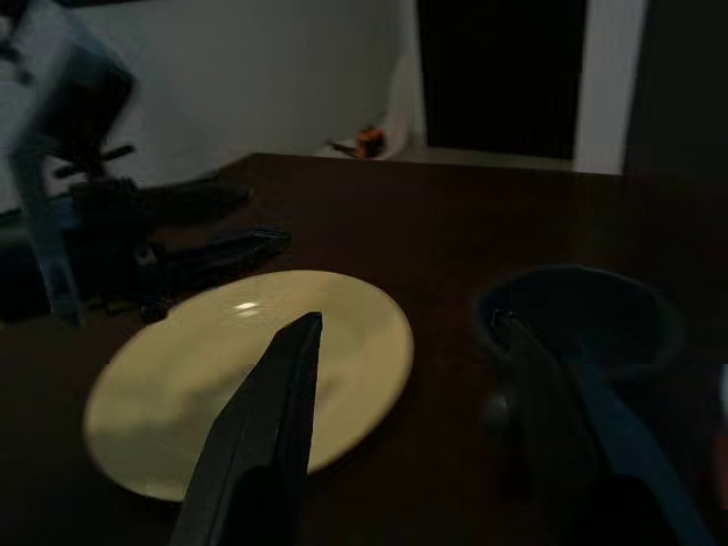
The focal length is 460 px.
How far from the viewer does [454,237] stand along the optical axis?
1.381 ft

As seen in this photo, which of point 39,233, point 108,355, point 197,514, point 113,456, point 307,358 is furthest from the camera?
point 108,355

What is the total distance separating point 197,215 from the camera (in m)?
0.23

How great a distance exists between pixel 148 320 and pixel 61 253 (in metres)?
0.05

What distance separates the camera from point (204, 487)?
0.07 m

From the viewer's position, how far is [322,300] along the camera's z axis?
34.2cm

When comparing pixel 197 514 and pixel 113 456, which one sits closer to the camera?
pixel 197 514

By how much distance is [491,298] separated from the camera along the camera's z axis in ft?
0.73

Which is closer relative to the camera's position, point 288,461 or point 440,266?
point 288,461

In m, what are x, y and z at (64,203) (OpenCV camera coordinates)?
(-0.122, -0.026, 0.186)

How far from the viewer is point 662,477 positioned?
0.07 metres

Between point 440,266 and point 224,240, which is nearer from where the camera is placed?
point 224,240

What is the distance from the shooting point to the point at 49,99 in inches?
6.31

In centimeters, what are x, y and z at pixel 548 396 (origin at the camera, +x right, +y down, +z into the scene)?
(3.4, 2.4, 8.5)

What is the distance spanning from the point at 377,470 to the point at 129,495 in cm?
12.9

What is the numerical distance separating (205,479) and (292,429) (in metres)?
0.01

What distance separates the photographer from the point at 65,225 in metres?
0.18

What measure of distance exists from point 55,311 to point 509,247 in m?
0.32

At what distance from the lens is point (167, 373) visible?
301 mm

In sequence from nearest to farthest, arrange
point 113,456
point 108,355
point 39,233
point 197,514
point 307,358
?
point 197,514 → point 307,358 → point 39,233 → point 113,456 → point 108,355

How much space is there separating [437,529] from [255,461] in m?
0.16

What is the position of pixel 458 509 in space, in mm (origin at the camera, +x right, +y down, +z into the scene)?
(41, 105, 200)
